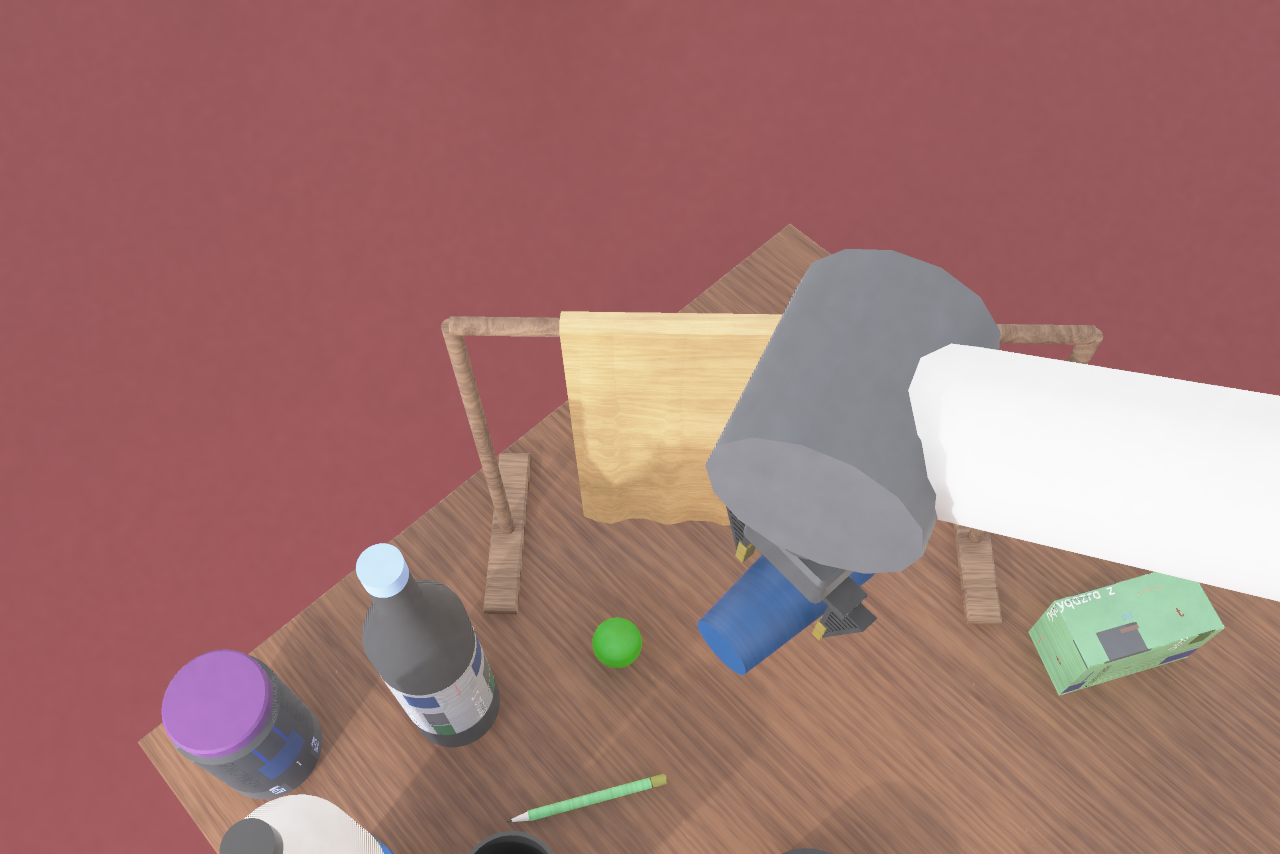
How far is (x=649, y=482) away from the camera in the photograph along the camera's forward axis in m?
0.912

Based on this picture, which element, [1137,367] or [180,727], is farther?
[1137,367]

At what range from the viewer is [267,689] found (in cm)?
82.0

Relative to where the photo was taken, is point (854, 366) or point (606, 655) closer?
point (854, 366)

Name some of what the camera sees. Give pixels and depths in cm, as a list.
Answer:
- jar [241, 724]: 80.6 cm
- ball [617, 642]: 94.0 cm

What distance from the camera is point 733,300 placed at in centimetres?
116.9

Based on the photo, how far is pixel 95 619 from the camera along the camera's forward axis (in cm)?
190.3

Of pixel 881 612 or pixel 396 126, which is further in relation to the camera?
pixel 396 126

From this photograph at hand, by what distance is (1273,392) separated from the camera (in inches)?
82.37

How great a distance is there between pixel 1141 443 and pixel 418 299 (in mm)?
1933

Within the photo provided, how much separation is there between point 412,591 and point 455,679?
0.116 metres

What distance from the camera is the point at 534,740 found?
3.087ft

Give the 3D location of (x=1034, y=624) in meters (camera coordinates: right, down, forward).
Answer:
(0.342, 0.171, 0.965)

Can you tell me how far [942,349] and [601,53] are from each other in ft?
7.437

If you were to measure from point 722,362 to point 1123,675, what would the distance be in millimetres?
483

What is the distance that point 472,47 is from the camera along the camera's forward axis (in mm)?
2600

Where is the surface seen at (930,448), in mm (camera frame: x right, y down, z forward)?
(122, 9, 467)

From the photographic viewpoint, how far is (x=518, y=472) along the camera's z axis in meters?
1.057
